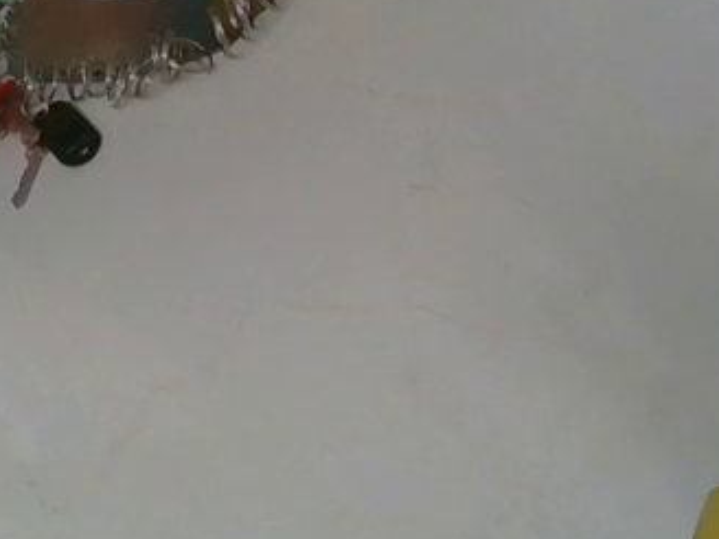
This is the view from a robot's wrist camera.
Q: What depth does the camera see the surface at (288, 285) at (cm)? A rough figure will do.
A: 31 cm
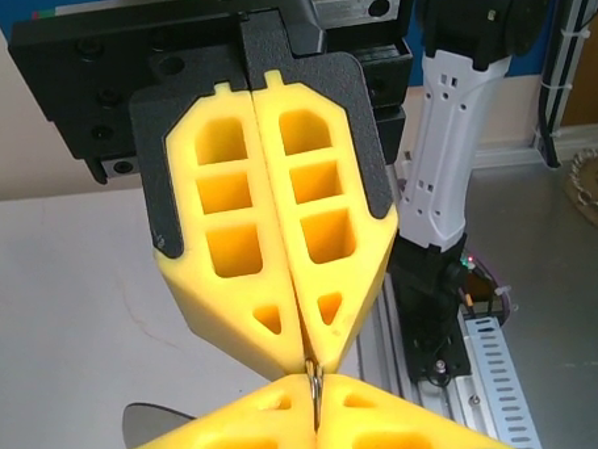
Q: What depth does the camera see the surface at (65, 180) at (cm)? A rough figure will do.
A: 91 cm
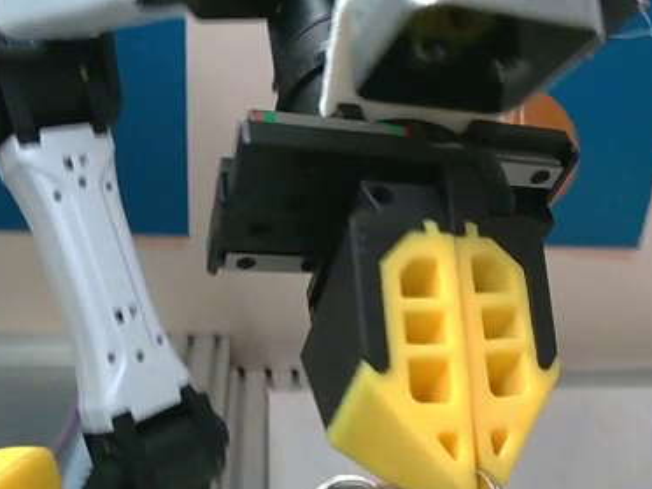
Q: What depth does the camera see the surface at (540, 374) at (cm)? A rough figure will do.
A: 16 cm
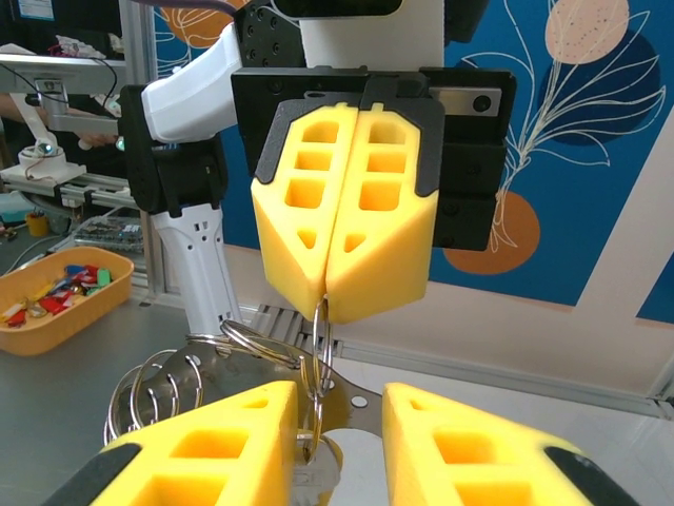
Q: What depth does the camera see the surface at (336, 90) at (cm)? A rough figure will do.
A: 14 cm
